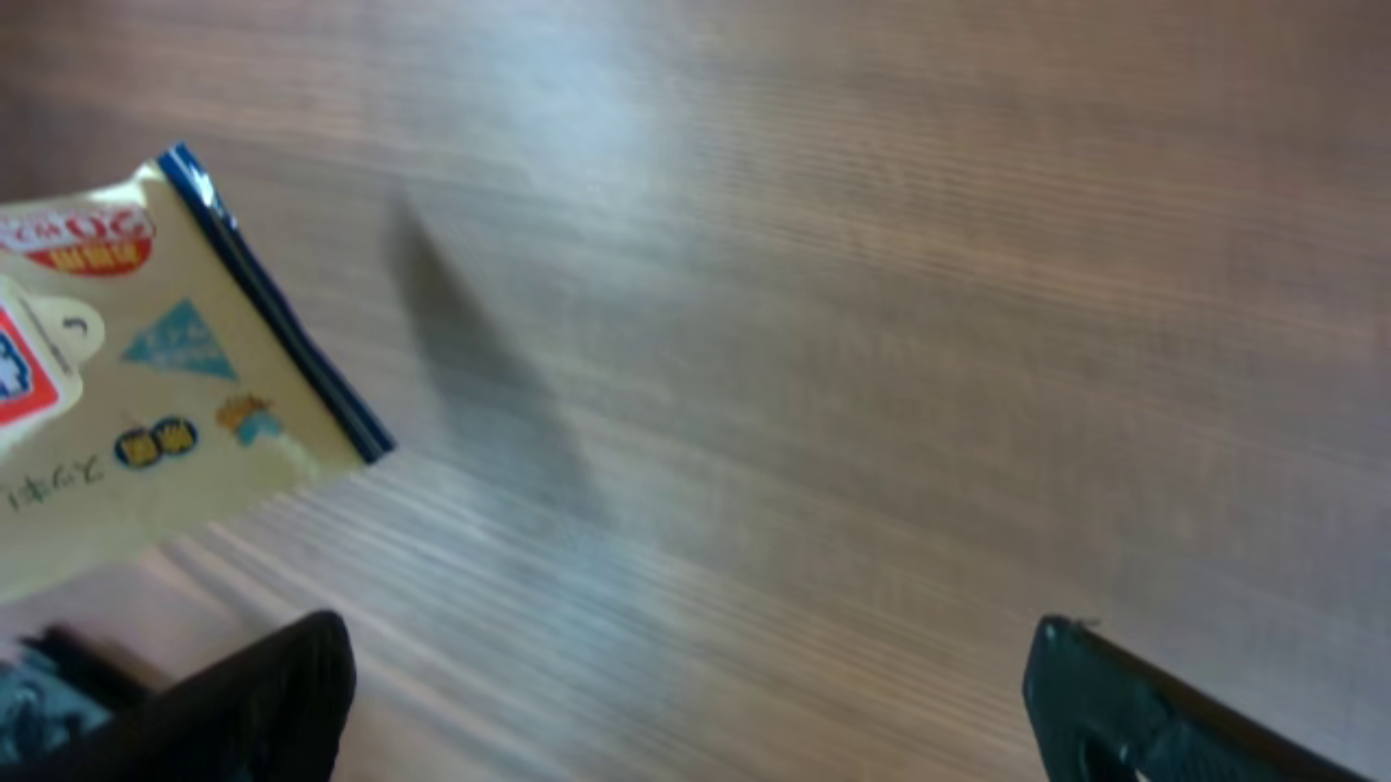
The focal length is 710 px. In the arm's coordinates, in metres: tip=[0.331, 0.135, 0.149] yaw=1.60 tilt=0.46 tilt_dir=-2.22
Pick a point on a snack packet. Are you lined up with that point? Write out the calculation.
Snack packet: at (181, 411)
Spot straight below the gripper: (860, 428)
Error right in the picture ~ -0.201 m
Error up in the picture ~ 0.007 m
Picture right, in the arm's axes = (cos(yaw), sin(yaw)) = (cos(1.60), sin(1.60)) = (-0.029, 1.000)
Picture up, in the arm's axes = (-sin(yaw), cos(yaw)) = (-1.000, -0.029)
Move = error right * picture right + error up * picture up = -0.201 * (-0.029, 1.000) + 0.007 * (-1.000, -0.029) = (-0.001, -0.201) m
Goal = tip + move = (0.331, 0.135) + (-0.001, -0.201) = (0.330, -0.066) m
Distance to move = sqrt((-0.001)**2 + (-0.201)**2) = 0.201 m
Lined up (within 0.02 m)? 0.201 >= 0.02, so no
